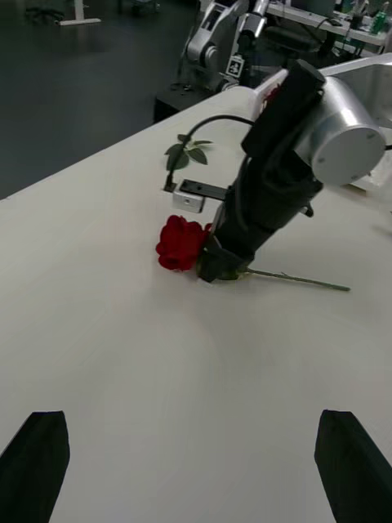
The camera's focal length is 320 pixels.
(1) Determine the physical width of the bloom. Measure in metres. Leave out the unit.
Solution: 0.065
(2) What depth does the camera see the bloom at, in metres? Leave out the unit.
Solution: 0.443
